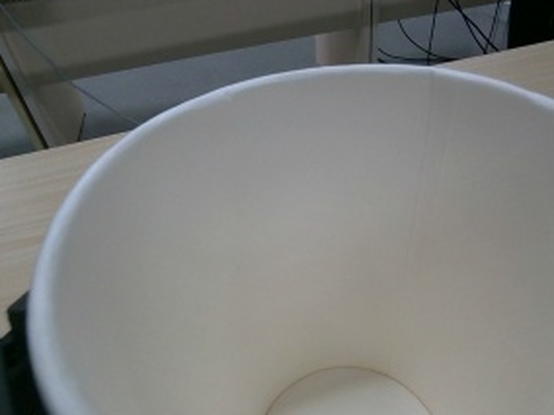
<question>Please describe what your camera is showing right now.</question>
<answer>I am looking down into a white-lined cup that fills most of the view, with a pale wood-look surface around it. Behind it are beige, furniture-like parts, some dark cables and a grey area. A dark object shows at the left edge.</answer>
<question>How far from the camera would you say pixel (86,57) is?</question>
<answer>139.0 cm</answer>
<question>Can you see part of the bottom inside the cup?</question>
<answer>Yes, part of the inside bottom is visible.</answer>
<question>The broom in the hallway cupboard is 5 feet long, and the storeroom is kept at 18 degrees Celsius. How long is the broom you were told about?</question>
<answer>The broom is 5 feet long.</answer>
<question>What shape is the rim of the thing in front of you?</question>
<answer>Round</answer>
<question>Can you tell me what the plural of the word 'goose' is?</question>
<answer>The plural of 'goose' is 'geese'.</answer>
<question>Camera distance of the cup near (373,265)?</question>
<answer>14.7 cm</answer>
